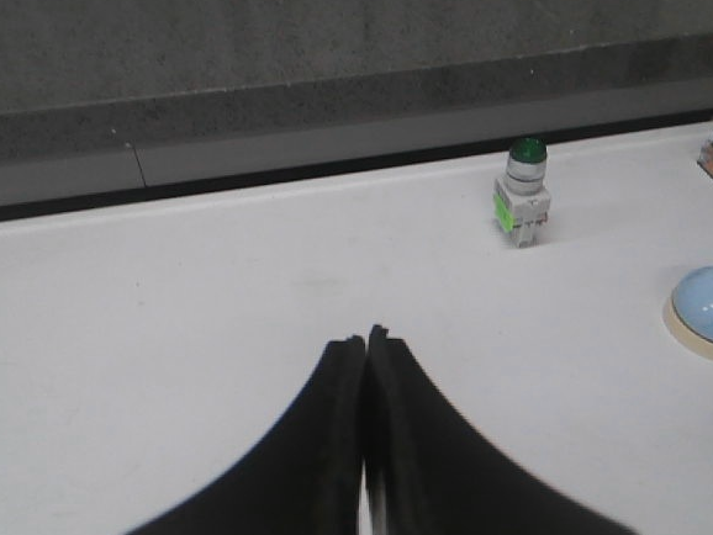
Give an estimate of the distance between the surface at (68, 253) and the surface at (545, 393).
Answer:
14.4 inches
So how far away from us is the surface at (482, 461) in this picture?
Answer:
3.0 inches
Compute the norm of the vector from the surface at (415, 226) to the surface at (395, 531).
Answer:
16.7 inches
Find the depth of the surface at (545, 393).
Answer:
14.8 inches
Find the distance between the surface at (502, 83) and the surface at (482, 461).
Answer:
18.4 inches
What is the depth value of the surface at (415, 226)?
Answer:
19.2 inches
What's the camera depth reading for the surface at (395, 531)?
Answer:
2.7 inches
